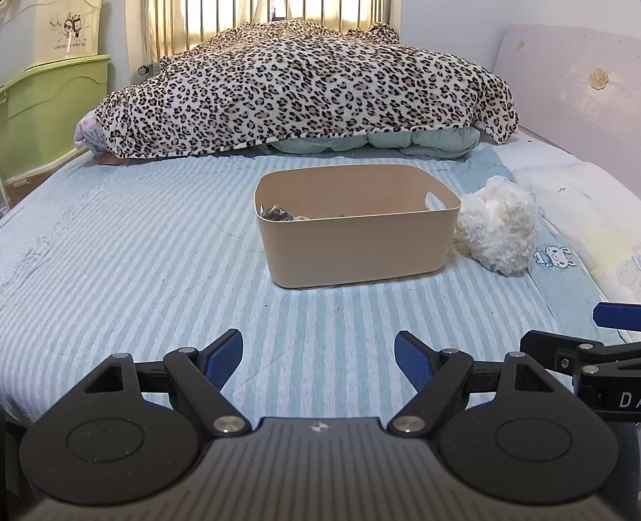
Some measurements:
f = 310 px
Prompt: I'd like the distance from the camera to the leopard-print blanket at pixel 303,84. Round it.
Response: In this image, the depth of the leopard-print blanket at pixel 303,84 is roughly 30 in.

Prompt: What is the depth separation between pixel 354,383 and the beige bin at pixel 355,247, the farther of the two? Round it.
Response: Behind pixel 354,383, at a greater camera distance, sits the beige bin at pixel 355,247, by 3 in.

Prompt: What's the z-distance of the striped blue bed sheet at pixel 135,259 from the camera? Round it.
Response: The striped blue bed sheet at pixel 135,259 sits 19 in from the camera.

